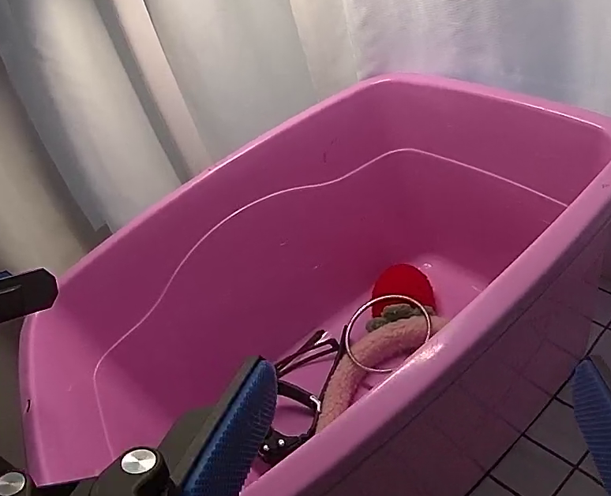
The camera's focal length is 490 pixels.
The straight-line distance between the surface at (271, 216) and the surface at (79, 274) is 158 millimetres.
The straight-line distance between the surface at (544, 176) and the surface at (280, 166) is 197 millimetres.
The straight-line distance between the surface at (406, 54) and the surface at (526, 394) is 267 millimetres.
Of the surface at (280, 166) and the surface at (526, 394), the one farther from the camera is the surface at (280, 166).
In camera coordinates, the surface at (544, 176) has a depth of 288 millimetres.
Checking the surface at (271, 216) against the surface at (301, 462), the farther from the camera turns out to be the surface at (271, 216).
